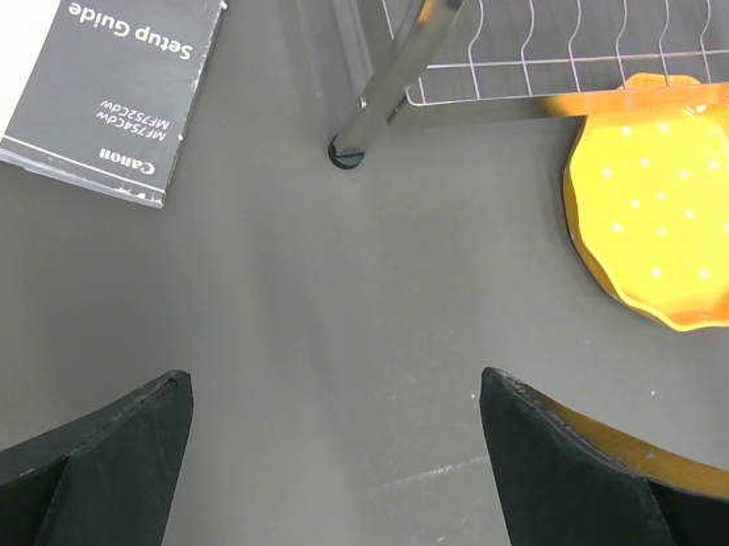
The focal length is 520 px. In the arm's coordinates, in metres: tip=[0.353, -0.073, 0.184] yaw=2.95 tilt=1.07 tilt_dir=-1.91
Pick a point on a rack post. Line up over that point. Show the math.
Rack post: at (427, 20)
Going straight down, the gripper lands at: (267, 397)
Gap right in the picture ~ 0.047 m
Gap up in the picture ~ 0.150 m
Picture right, in the arm's axes = (cos(yaw), sin(yaw)) = (cos(2.95), sin(2.95)) = (-0.982, 0.190)
Picture up, in the arm's axes = (-sin(yaw), cos(yaw)) = (-0.190, -0.982)
Move = gap right * picture right + gap up * picture up = 0.047 * (-0.982, 0.190) + 0.150 * (-0.190, -0.982) = (-0.075, -0.138) m
Target = tip + move = (0.353, -0.073) + (-0.075, -0.138) = (0.278, -0.211) m
Length of the move = sqrt((-0.075)**2 + (-0.138)**2) = 0.157 m
Lined up before moving (within 0.02 m)? 0.157 >= 0.02, so no
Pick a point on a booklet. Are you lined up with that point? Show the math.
Booklet: at (76, 92)
Going straight down, the gripper lands at: (267, 397)
Gap right in the picture ~ -0.114 m
Gap up in the picture ~ 0.169 m
Picture right, in the arm's axes = (cos(yaw), sin(yaw)) = (cos(2.95), sin(2.95)) = (-0.982, 0.190)
Picture up, in the arm's axes = (-sin(yaw), cos(yaw)) = (-0.190, -0.982)
Move = gap right * picture right + gap up * picture up = -0.114 * (-0.982, 0.190) + 0.169 * (-0.190, -0.982) = (0.080, -0.188) m
Target = tip + move = (0.353, -0.073) + (0.080, -0.188) = (0.433, -0.261) m
Length of the move = sqrt(0.080**2 + (-0.188)**2) = 0.204 m
Lined up (within 0.02 m)? 0.204 >= 0.02, so no
